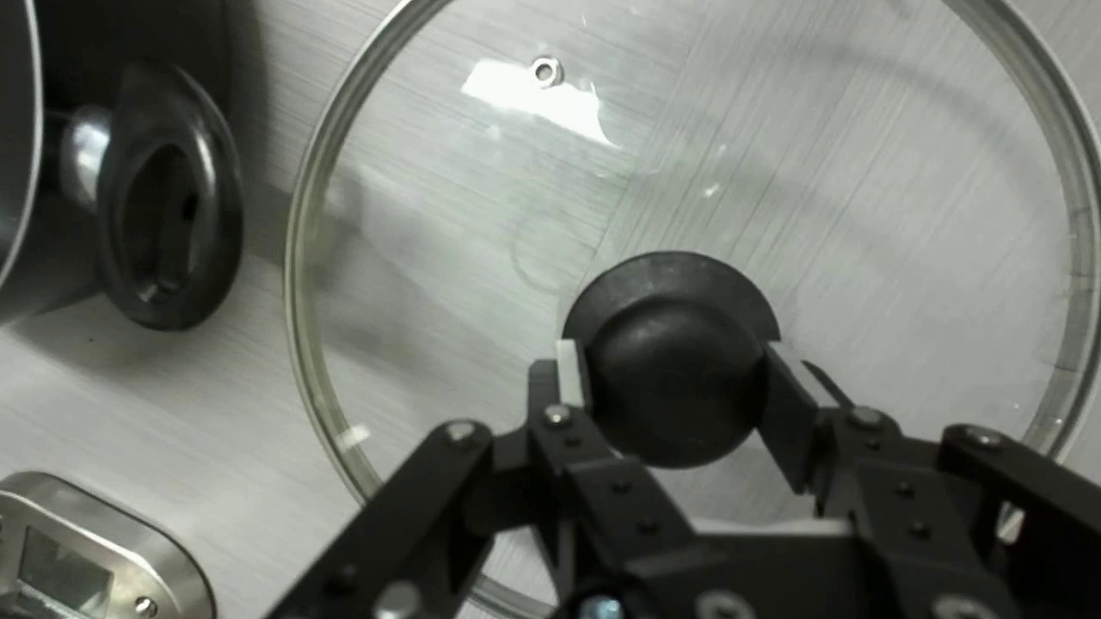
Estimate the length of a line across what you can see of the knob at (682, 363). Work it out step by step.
Physical size ~ 5.8 cm
Edge pixels: (643, 254), (717, 459)
Size in pixels = sqrt((717 - 643)**2 + (459 - 254)**2) = 218 px
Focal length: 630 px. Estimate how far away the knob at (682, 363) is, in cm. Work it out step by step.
Depth = focal length * physical size / size in pixels = 630 * 5.8 / 218 = 16.8 cm
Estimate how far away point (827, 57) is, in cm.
23.0
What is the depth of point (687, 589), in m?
0.075
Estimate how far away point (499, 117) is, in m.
0.264
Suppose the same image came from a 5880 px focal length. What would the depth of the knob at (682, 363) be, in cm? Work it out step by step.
Depth = focal length * physical size / size in pixels = 5880 * 5.8 / 218 = 156.4 cm
